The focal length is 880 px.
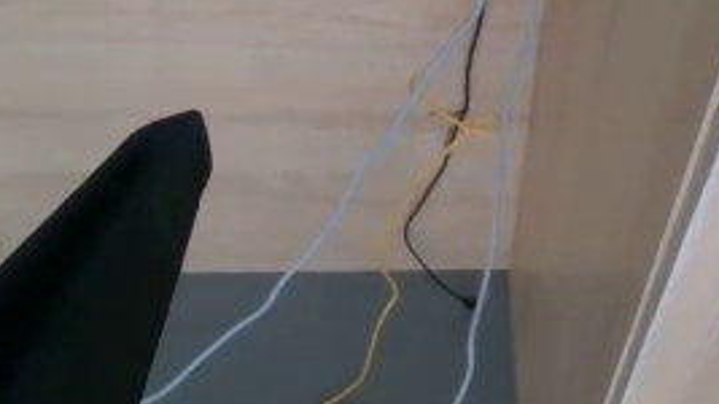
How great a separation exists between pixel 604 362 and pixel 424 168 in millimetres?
547

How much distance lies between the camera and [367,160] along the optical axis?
111.9cm

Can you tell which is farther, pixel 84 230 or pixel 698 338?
pixel 698 338

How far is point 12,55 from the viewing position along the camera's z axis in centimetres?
103.6

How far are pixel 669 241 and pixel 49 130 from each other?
84.9 cm

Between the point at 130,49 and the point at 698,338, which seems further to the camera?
the point at 130,49

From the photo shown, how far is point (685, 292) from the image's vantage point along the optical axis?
0.476 m

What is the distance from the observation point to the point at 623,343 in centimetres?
55.5

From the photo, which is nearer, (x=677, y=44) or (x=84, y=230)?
(x=84, y=230)

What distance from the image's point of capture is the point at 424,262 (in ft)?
4.155

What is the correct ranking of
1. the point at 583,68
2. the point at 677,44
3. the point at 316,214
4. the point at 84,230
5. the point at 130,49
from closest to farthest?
the point at 84,230, the point at 677,44, the point at 583,68, the point at 130,49, the point at 316,214

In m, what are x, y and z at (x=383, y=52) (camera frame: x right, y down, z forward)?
(0.030, -0.161, 0.989)

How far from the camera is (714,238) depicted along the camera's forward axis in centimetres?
44.0

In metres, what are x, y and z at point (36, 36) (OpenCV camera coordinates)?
(-0.333, -0.174, 1.012)

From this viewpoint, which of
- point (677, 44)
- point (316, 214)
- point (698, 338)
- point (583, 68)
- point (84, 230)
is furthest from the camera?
point (316, 214)

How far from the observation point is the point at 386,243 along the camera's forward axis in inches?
48.89

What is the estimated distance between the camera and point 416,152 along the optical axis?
3.619 ft

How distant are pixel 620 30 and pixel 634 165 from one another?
0.095m

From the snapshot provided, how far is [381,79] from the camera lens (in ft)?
3.339

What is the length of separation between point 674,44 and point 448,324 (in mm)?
830

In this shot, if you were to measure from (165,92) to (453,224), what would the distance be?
1.310ft

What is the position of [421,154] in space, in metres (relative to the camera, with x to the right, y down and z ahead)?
(0.080, -0.056, 1.107)

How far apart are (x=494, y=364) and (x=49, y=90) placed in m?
0.634
